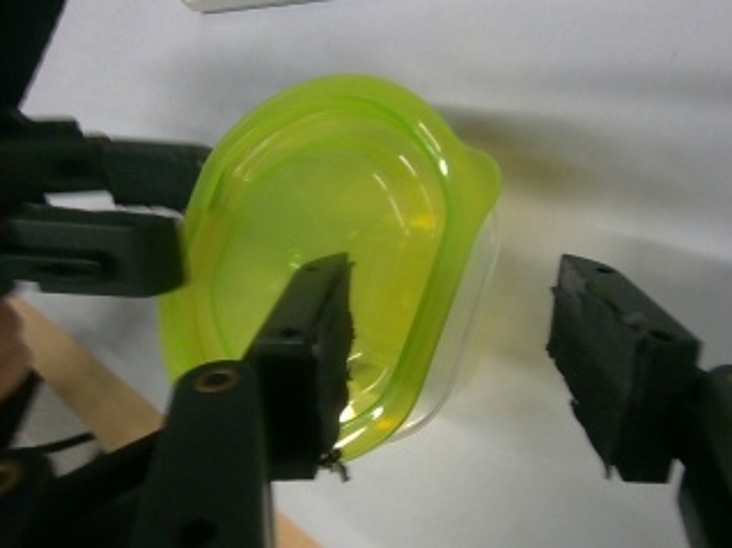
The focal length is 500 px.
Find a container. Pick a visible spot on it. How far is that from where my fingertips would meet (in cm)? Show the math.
Where the fingertips would meet: pixel (442, 310), depth ≈ 11.2 cm
Container: pixel (340, 216), depth ≈ 13.0 cm
Forward = object depth − fingertip depth = 13.0 − 11.2 = 1.8 cm
Right of the fingertips ≈ -2.5 cm
Down from the fingertips ≈ -2.3 cm
Straight-line distance = √(forward² + right² + down²) = √(1.8² + (-2.5)² + (-2.3)²) = 3.8 cm
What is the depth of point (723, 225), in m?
0.134
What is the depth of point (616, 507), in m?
0.133
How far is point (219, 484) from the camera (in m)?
0.050
